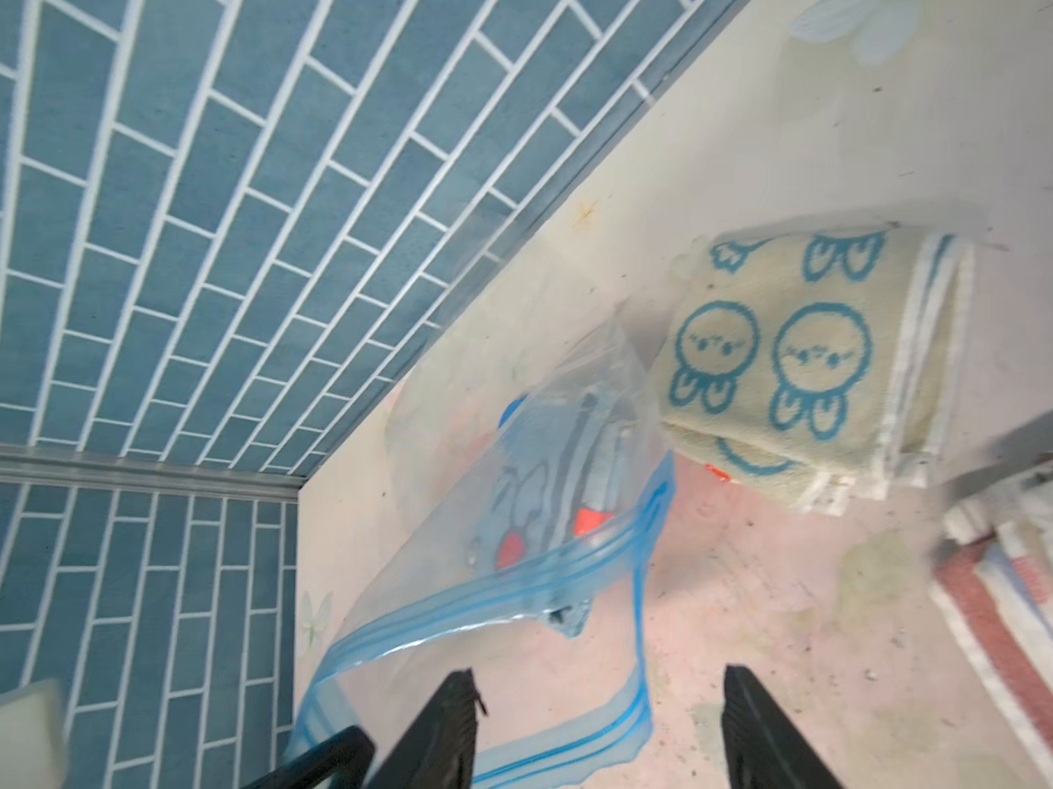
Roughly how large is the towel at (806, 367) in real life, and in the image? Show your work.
Real size: about 13.9 cm
Opposite edges: (789, 505), (823, 232)
Size in pixels = sqrt((823 - 789)^2 + (505 - 232)^2) = 275 px
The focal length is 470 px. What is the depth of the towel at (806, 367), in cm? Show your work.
Distance from the camera = focal length * real size / size in pixels = 470 * 13.9 / 275 = 23.8 cm
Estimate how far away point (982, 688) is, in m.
0.202
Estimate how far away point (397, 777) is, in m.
0.067
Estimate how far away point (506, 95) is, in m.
0.394
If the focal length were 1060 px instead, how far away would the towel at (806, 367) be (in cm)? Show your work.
Distance from the camera = focal length * real size / size in pixels = 1060 * 13.9 / 275 = 53.6 cm
